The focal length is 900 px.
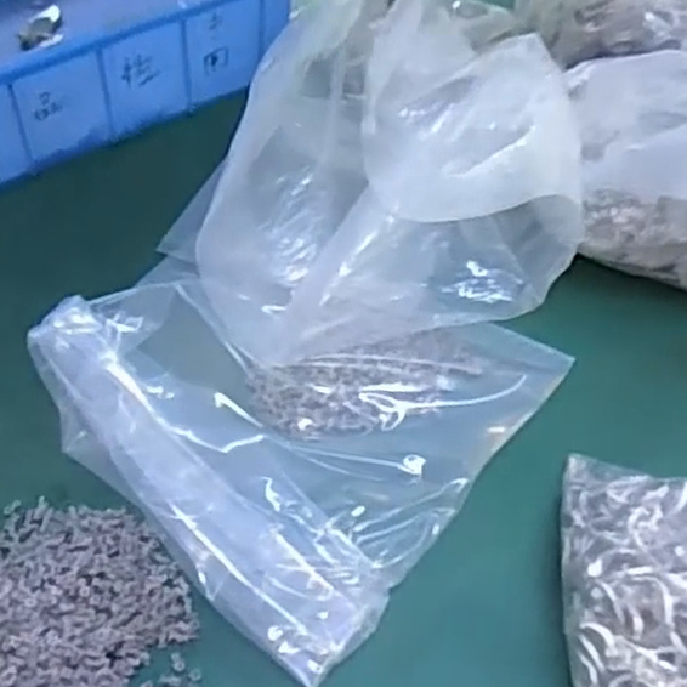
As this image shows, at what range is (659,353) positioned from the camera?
0.519 m

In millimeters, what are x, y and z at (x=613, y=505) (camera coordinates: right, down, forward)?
(113, 69, 389)

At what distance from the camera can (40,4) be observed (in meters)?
0.633

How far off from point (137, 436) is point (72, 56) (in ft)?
0.778

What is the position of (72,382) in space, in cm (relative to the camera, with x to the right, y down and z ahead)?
(-12.3, 1.8, 40.1)

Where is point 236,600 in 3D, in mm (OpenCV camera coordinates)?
(-45, 108, 375)

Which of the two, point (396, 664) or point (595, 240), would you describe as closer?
point (396, 664)

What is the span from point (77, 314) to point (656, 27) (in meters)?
0.364

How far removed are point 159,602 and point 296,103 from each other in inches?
11.16

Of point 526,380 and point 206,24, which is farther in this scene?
point 206,24

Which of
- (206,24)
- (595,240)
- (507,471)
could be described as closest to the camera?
(507,471)

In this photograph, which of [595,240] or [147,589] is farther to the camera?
[595,240]

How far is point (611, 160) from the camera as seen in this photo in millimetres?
430

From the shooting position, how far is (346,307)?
0.453m

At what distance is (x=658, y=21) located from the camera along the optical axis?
53.0 cm

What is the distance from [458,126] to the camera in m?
0.470

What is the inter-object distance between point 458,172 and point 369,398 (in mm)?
121

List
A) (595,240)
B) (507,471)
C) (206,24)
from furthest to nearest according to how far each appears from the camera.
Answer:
(206,24), (595,240), (507,471)

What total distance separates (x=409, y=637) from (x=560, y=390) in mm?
149

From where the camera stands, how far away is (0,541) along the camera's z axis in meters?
0.394

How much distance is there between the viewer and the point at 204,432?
1.368 feet

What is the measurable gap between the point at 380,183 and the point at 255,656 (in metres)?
0.236

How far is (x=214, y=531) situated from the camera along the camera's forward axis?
383 millimetres
